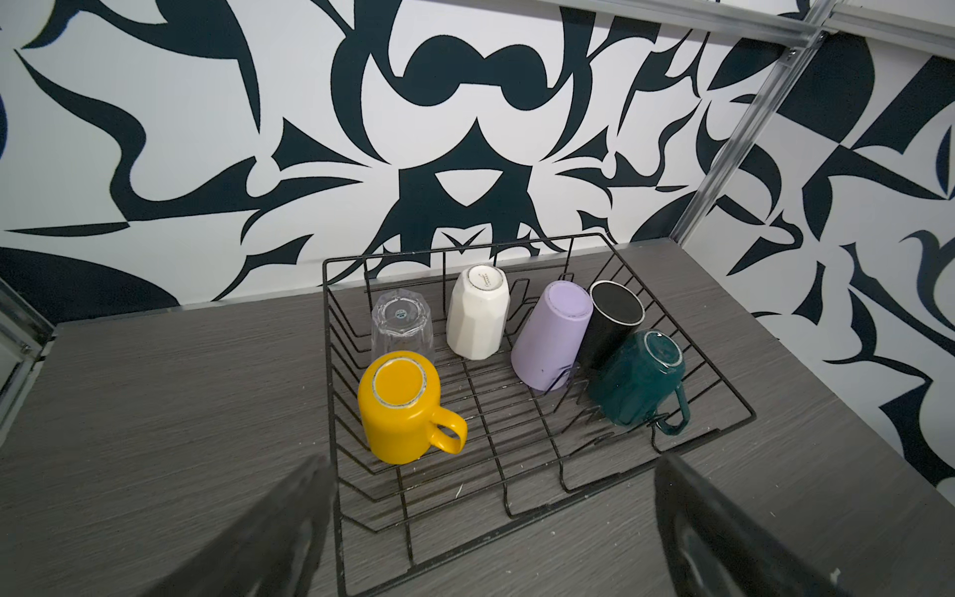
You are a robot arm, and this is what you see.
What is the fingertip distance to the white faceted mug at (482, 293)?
The gap is 309 millimeters.
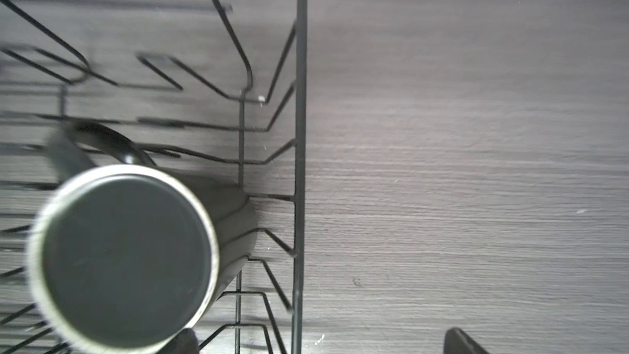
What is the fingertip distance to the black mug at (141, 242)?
The gap is 93 millimeters.
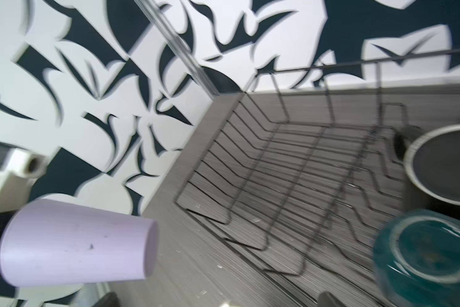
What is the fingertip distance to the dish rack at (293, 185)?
The gap is 355 millimeters.
